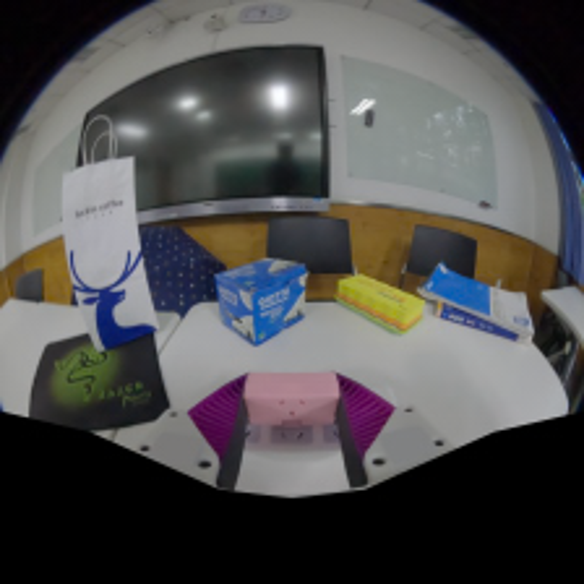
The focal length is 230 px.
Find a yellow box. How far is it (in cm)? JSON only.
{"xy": [381, 303], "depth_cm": 35.7}
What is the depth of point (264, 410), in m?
0.132
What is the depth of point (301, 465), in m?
0.154
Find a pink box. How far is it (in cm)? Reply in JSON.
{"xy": [290, 405], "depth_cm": 13.0}
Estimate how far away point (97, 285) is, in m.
0.237
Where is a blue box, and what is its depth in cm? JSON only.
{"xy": [259, 301], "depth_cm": 29.7}
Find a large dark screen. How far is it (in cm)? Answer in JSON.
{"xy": [220, 129], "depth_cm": 96.6}
